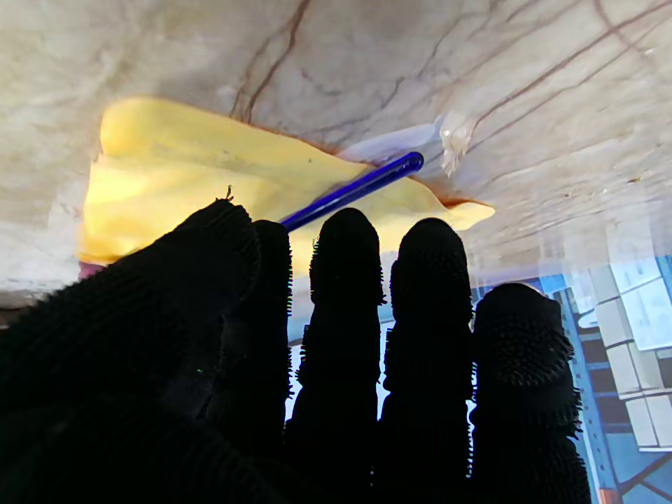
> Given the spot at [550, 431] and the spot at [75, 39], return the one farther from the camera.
the spot at [550, 431]
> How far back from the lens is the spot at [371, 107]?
4.0 inches
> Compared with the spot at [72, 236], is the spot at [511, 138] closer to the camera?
yes
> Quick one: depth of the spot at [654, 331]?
14.0 inches
